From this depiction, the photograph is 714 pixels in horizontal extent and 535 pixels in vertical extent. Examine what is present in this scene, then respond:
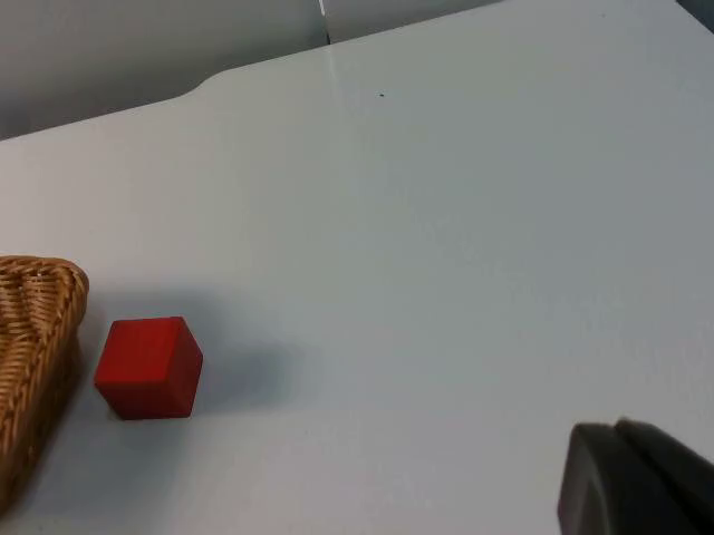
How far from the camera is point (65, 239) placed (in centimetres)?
59.9

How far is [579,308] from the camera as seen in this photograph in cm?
47.3

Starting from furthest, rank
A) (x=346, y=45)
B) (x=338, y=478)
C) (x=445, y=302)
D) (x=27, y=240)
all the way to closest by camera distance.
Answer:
(x=346, y=45) → (x=27, y=240) → (x=445, y=302) → (x=338, y=478)

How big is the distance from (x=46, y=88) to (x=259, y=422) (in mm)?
539

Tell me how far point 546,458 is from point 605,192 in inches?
9.51

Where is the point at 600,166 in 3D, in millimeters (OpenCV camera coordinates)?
(202, -99, 565)

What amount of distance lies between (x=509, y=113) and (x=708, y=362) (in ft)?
0.980

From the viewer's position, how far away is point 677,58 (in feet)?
2.124

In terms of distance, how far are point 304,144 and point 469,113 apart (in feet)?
0.516

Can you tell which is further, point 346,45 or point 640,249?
point 346,45

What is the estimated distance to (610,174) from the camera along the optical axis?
1.827ft

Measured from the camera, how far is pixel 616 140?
22.94 inches

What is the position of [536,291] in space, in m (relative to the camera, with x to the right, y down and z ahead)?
(0.129, 0.003, 0.488)

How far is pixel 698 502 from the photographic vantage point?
0.308ft

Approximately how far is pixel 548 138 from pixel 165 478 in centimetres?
41.6

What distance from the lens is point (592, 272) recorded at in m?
0.493

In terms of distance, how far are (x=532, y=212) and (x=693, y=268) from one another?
0.122m

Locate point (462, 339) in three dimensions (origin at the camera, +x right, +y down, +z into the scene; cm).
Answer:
(7.4, 3.6, 47.0)

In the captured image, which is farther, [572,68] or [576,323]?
[572,68]

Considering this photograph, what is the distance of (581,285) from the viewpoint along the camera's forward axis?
48.6cm

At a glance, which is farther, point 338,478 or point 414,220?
point 414,220

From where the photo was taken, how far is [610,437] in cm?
11.1

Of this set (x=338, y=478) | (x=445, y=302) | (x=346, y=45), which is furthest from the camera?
(x=346, y=45)
